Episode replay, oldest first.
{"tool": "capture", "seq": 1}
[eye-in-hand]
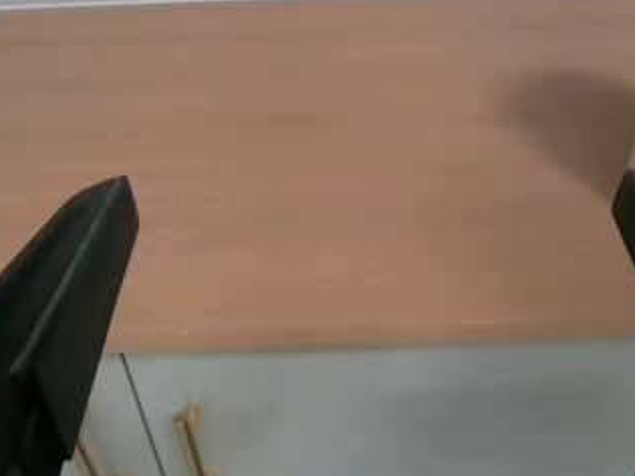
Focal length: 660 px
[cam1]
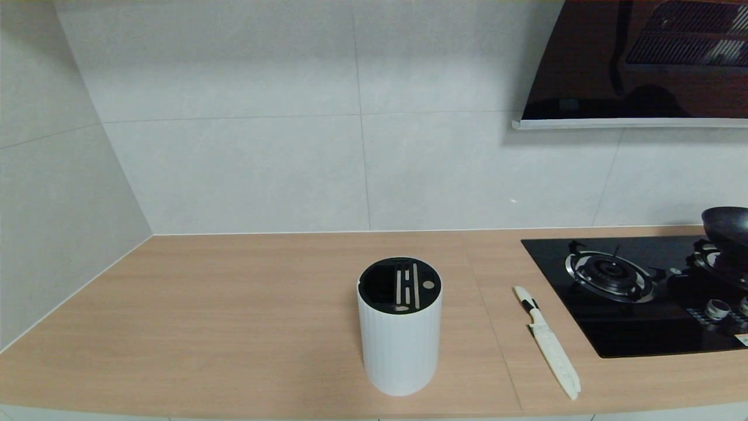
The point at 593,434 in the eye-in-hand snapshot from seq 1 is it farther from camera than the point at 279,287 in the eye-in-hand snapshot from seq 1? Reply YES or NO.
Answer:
YES
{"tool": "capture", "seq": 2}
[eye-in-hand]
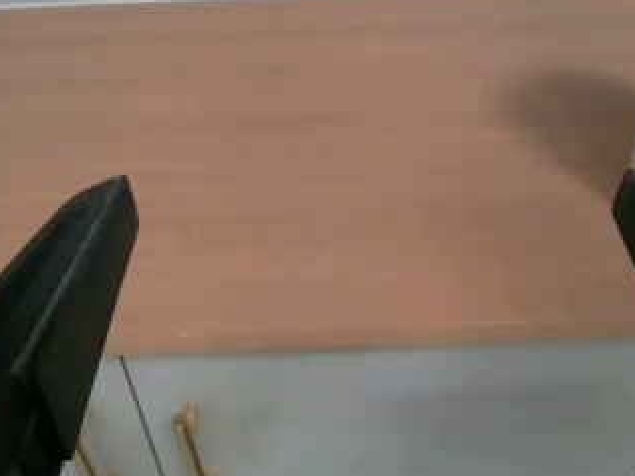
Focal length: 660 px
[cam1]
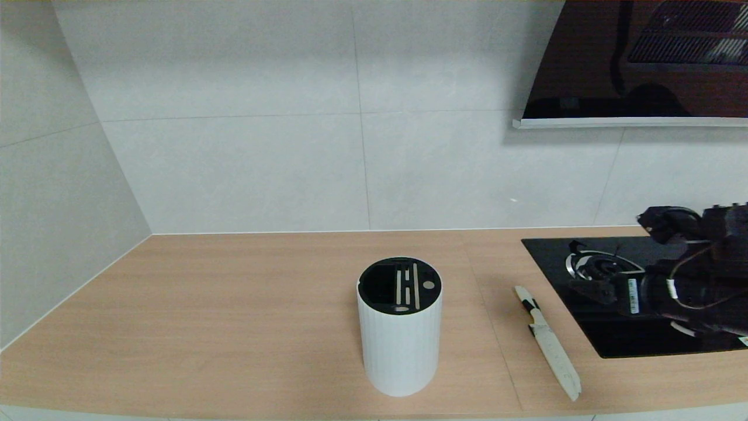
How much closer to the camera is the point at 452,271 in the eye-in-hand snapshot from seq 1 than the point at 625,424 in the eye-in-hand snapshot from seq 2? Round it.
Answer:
3 inches
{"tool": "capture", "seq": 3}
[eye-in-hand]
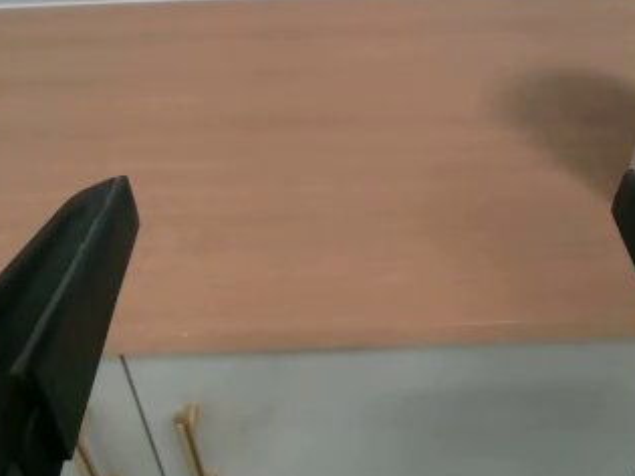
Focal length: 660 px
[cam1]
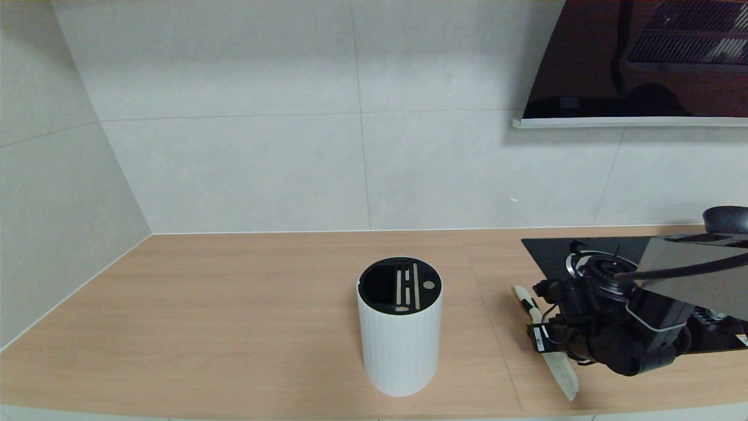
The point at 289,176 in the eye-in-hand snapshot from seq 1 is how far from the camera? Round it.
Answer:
21 inches
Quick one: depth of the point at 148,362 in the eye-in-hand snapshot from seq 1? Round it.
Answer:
17 inches
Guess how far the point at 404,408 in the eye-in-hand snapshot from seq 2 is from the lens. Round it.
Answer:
19 inches
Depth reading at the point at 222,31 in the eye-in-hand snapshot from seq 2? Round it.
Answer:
31 inches
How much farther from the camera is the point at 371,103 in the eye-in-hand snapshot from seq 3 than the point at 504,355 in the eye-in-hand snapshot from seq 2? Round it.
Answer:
8 inches
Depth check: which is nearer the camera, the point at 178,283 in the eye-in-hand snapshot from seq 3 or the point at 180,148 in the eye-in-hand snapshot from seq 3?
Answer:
The point at 178,283 in the eye-in-hand snapshot from seq 3
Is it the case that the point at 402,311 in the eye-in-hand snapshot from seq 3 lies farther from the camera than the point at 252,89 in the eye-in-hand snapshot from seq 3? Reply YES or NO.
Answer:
NO
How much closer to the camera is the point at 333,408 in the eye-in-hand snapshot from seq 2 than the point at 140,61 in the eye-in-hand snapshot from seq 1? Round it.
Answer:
10 inches
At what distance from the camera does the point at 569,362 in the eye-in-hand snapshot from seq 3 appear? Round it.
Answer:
18 inches
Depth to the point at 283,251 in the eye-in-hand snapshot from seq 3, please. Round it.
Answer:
18 inches
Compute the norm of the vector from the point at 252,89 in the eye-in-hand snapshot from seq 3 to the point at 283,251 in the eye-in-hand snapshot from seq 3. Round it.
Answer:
10 inches
